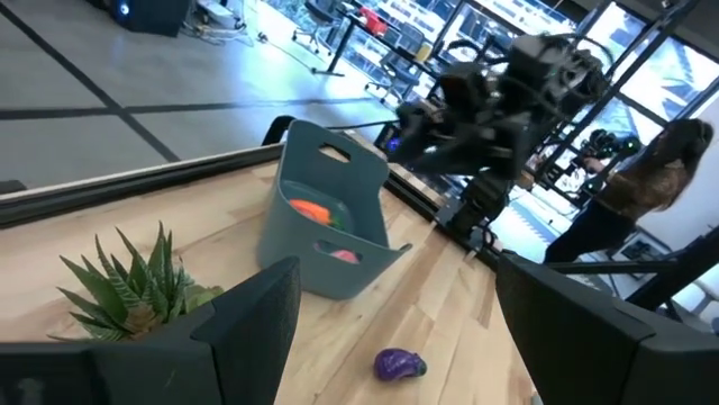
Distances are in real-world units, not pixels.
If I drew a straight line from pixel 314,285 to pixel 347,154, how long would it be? Roughly 292 mm.
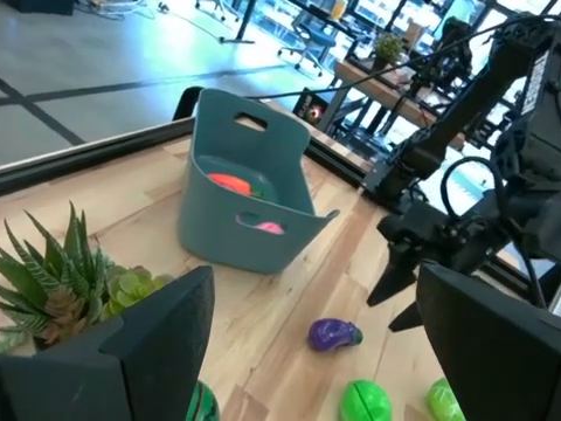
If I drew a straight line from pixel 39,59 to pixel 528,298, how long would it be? Roughly 2904 mm.
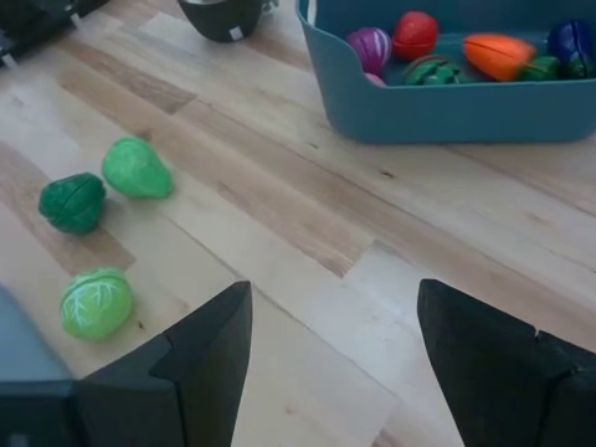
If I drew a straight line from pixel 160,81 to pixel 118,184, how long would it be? Roughly 183 mm.
